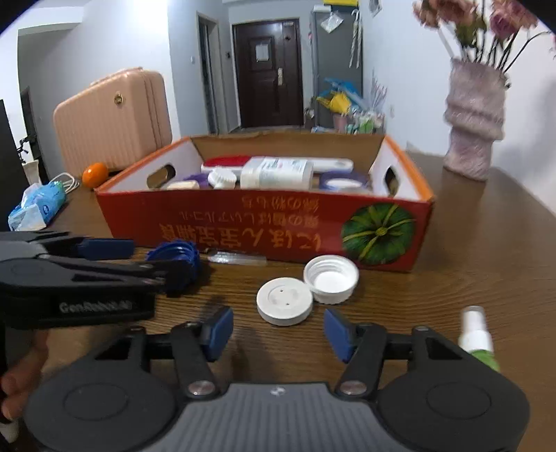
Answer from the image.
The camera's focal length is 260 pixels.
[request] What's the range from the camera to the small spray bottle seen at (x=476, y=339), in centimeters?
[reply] 11.6 cm
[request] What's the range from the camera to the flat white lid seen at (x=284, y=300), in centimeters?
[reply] 17.7 cm
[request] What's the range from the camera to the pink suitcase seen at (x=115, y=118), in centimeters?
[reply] 41.2 cm
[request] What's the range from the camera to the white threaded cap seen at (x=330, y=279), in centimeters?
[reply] 18.5 cm
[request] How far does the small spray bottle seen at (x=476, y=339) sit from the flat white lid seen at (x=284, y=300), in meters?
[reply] 0.133 m
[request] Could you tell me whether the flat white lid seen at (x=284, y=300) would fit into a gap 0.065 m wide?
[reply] Yes
